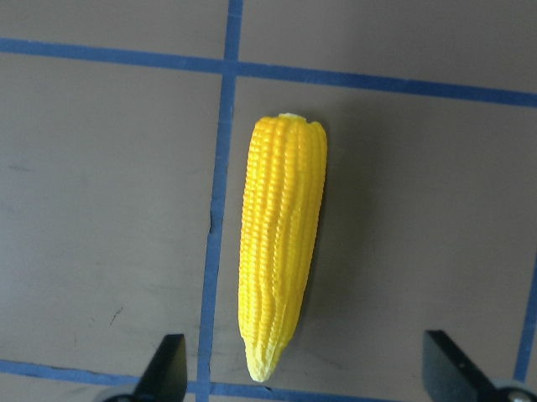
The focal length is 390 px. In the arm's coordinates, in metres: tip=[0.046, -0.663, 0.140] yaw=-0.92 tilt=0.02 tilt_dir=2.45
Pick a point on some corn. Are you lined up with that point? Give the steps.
Corn: at (281, 243)
Spot straight below the gripper: (292, 276)
Offset right in the image ~ -0.007 m
Offset up in the image ~ 0.022 m
Image right, in the arm's axes = (cos(yaw), sin(yaw)) = (cos(-0.92), sin(-0.92)) = (0.606, -0.796)
Image up, in the arm's axes = (-sin(yaw), cos(yaw)) = (0.796, 0.606)
Move = offset right * image right + offset up * image up = -0.007 * (0.606, -0.796) + 0.022 * (0.796, 0.606) = (0.013, 0.019) m
New position = tip + move = (0.046, -0.663) + (0.013, 0.019) = (0.059, -0.644) m
Length of the move = sqrt(0.013**2 + 0.019**2) = 0.023 m
Lined up (within 0.02 m)? 0.023 >= 0.02, so no
